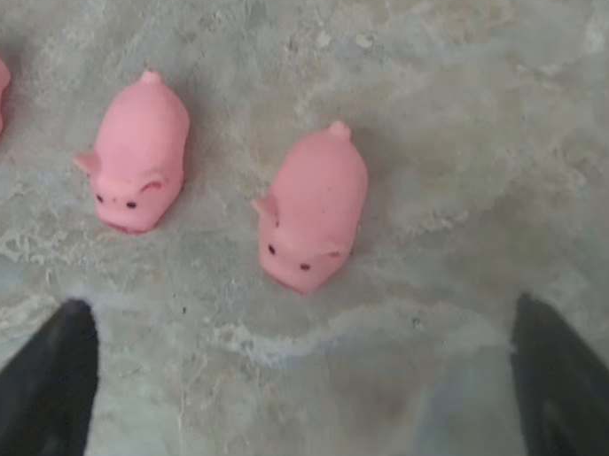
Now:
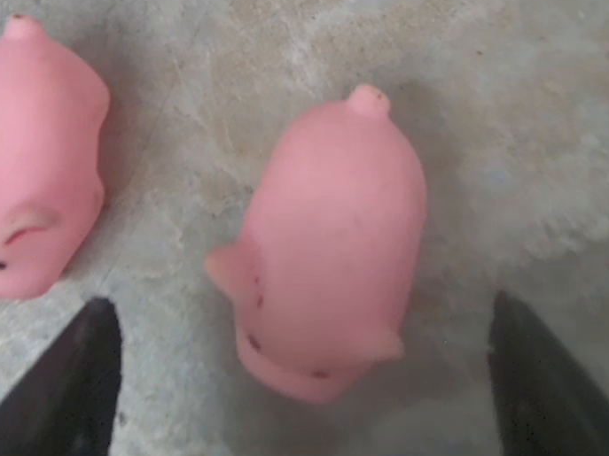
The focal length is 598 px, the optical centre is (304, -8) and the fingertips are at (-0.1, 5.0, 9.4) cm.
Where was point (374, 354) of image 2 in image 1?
[337, 261]
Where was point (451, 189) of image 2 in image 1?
[383, 189]
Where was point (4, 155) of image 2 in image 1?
[140, 144]
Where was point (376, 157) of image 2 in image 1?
[342, 158]
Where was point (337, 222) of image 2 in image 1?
[319, 189]
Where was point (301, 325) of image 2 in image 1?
[298, 239]
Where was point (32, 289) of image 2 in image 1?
[143, 226]
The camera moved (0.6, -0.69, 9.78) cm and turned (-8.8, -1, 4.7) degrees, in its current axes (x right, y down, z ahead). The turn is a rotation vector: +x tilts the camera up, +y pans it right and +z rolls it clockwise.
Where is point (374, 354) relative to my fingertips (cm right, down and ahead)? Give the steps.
Match in image 1: (337, 261)
Lens distortion: small
With the camera's turn undone = (337, 261) rotated by (8.8, 1, -4.7) degrees = (363, 154)
Parallax in y = 154 - 354 = -200 px
Pixels from centre = 154 - (-8) = 162 px
Depth = (focal length · move down - pixels from centre · move ahead) / parallax = (598 · (-0.69) - 162 · 9.78) / (-200) = (-412.62 - 1584.36) / (-200) = -1996.98 / (-200) = 10.0 cm
Right of the camera ≈ 1.2 cm
Down from the camera ≈ 5.7 cm
Offset = (right, down, depth) - fingertips = (1.2, 5.7, 10.0) - (-0.1, 5.0, 9.4) = (1.3, 0.7, 0.6) cm
Between the fingers? yes
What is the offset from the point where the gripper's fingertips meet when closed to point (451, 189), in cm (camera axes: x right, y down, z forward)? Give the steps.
Match in image 1: (383, 189)
Lens distortion: small, but non-square pixels can throw off triangulation
Depth by eye ≈ 11.8 cm
Right of the camera ≈ 2.9 cm
Down from the camera ≈ 3.7 cm
Offset = (right, down, depth) - fingertips = (2.9, 3.7, 11.8) - (-0.1, 5.0, 9.4) = (3.0, -1.3, 2.4) cm
Between the fingers? no
